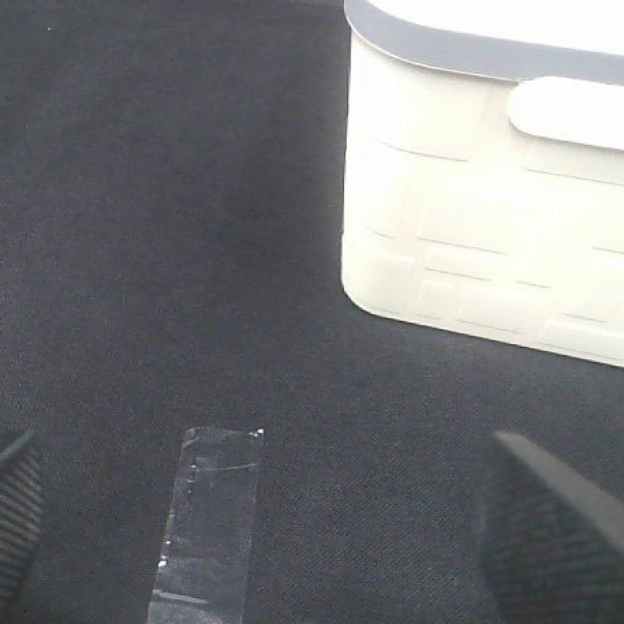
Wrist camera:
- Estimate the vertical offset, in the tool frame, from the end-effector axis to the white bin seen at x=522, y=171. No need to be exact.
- Moving 2 centimetres up aligns it.
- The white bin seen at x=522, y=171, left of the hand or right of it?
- right
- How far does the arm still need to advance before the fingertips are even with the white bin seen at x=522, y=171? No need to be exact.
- 20 centimetres forward.
